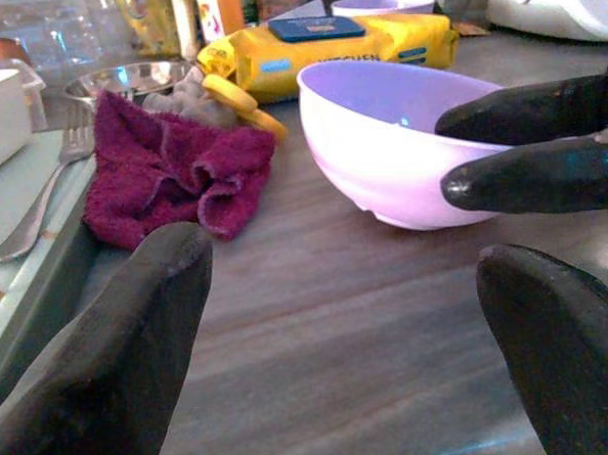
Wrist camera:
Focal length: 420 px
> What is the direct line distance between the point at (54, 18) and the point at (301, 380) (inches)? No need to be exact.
24
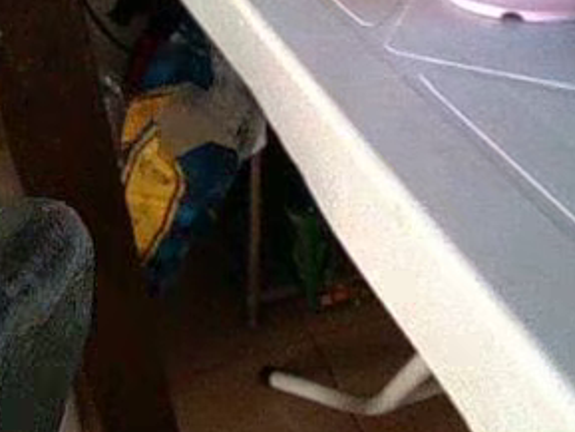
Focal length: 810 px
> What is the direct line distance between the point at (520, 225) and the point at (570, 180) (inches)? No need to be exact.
1
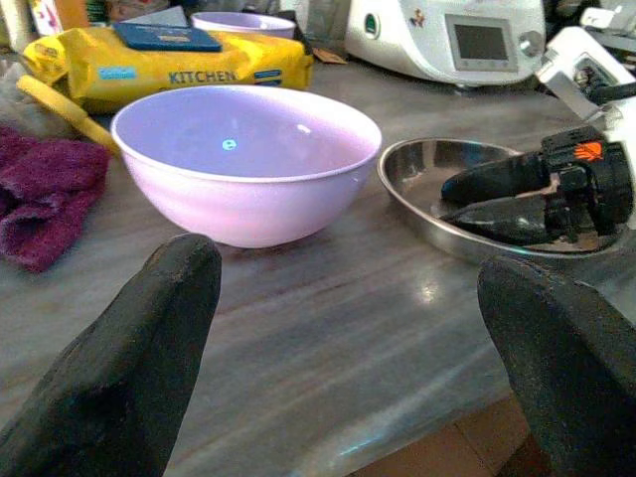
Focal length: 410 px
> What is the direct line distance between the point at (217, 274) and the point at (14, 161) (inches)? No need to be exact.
7
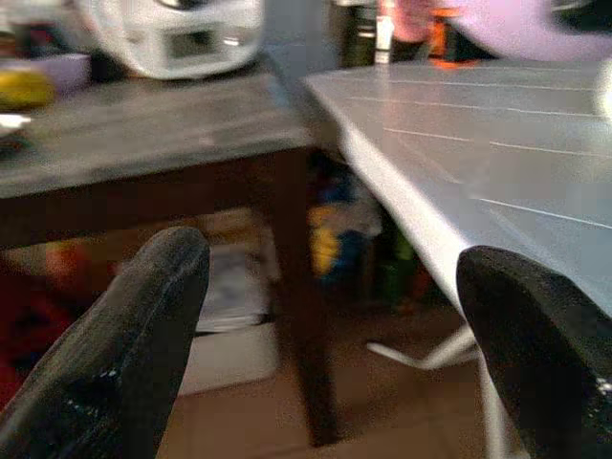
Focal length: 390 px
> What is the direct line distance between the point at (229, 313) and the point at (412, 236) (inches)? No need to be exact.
25
